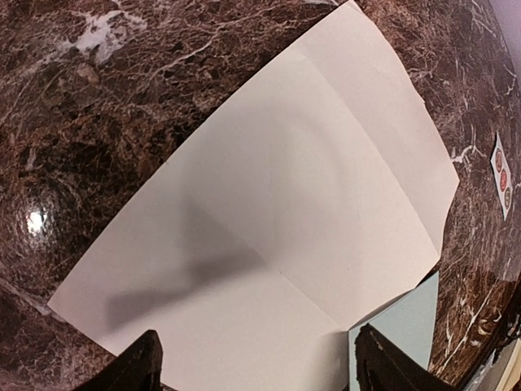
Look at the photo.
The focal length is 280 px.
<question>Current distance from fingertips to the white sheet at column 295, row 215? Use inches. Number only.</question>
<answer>2.6</answer>
